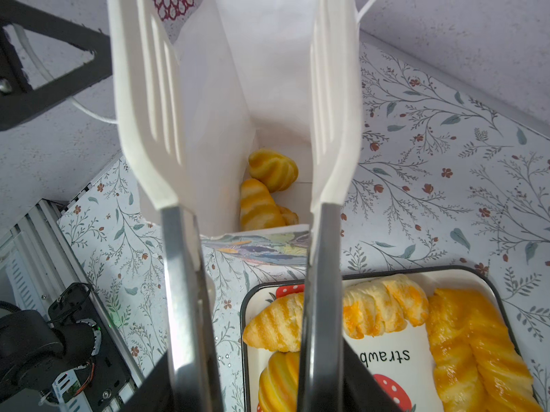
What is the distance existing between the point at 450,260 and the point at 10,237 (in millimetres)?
842

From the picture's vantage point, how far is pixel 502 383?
0.940 ft

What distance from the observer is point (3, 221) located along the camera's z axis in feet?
1.487

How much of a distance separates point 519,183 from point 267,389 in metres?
0.467

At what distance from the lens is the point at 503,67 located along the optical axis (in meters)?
0.405

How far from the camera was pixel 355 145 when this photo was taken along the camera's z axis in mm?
66

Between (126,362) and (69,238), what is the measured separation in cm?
26.3

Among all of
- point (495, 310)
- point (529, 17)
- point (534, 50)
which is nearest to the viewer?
point (495, 310)

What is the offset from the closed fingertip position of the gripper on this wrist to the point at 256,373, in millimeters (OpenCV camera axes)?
(-21, 183, 249)

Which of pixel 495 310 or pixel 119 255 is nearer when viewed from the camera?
pixel 495 310

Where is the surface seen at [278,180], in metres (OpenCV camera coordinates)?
(0.004, -0.036, 0.342)

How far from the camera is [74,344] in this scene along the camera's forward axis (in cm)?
33.5

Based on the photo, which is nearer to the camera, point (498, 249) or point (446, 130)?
point (498, 249)

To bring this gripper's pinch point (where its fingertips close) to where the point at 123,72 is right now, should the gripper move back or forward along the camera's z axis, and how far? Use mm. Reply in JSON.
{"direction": "back", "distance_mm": 34}

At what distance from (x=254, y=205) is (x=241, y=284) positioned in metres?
0.151

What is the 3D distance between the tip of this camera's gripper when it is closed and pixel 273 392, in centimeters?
27.2

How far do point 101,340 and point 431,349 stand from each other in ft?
1.653

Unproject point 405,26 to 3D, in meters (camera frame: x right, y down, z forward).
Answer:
(0.250, -0.324, 0.454)

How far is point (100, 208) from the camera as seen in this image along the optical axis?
0.457 metres

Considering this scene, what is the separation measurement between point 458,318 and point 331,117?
1.143 feet

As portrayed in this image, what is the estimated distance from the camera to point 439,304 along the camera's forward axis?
316mm

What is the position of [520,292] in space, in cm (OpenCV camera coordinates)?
(33.5, 11.0, 34.1)

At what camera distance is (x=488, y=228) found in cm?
36.7

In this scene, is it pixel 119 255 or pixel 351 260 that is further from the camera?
pixel 119 255

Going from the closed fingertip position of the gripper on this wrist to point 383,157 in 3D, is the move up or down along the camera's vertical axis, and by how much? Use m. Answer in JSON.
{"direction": "up", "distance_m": 0.129}

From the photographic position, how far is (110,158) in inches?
21.37

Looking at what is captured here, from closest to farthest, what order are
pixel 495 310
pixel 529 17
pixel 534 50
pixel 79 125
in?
pixel 495 310
pixel 529 17
pixel 534 50
pixel 79 125
